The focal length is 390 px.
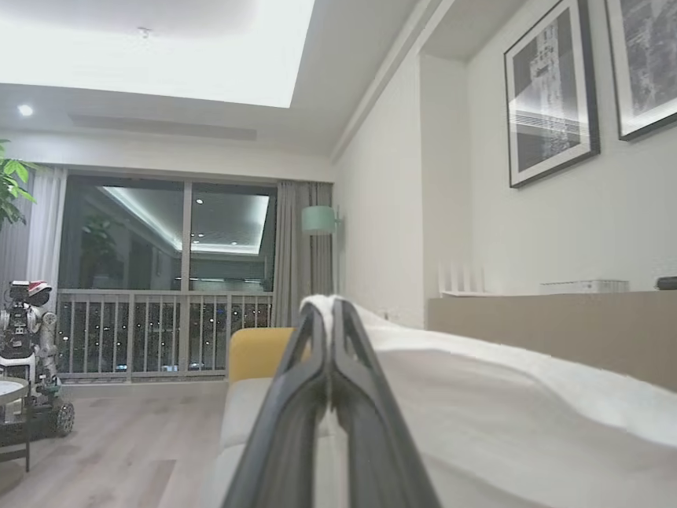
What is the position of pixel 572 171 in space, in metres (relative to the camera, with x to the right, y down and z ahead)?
(0.835, -0.298, 1.400)

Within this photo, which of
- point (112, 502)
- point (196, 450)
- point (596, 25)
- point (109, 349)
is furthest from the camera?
point (109, 349)

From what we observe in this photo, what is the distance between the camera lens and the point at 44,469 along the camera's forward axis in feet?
6.23

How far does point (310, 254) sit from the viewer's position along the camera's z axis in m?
3.75

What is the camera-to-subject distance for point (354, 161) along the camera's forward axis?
3.20 meters

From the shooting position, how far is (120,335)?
11.611 ft

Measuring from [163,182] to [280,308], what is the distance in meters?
1.68

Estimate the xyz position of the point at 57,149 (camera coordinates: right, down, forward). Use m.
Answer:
(-2.477, -0.928, 3.240)

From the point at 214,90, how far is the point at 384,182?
1459mm

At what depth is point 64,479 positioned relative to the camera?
1.80 m

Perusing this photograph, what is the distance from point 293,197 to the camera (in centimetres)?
373.3

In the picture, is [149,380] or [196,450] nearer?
[196,450]

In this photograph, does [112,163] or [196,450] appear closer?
[196,450]

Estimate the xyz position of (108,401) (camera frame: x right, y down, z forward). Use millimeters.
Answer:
(-1992, 1280, 3237)

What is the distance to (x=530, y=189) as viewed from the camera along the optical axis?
5.277 feet

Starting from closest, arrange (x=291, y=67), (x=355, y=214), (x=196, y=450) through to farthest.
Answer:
(x=196, y=450) → (x=291, y=67) → (x=355, y=214)

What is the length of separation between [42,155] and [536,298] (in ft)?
12.82

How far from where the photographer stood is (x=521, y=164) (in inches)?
64.28

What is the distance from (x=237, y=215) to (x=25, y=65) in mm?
2003

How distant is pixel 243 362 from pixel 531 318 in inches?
80.07

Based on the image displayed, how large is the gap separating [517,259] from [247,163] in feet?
8.67

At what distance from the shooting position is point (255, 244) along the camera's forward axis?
387.0 centimetres
